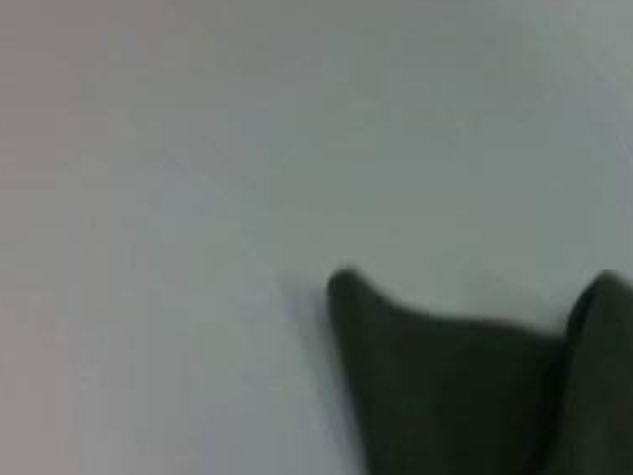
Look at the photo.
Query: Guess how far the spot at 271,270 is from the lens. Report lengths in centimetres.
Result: Estimated at 33.9 cm.
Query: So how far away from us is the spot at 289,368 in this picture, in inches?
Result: About 12.0 in.
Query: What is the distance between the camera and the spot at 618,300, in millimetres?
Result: 365 mm.
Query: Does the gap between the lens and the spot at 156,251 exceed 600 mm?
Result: No.
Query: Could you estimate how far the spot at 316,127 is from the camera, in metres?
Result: Looks like 0.428 m.
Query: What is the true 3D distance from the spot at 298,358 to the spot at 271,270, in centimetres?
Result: ~4.0 cm
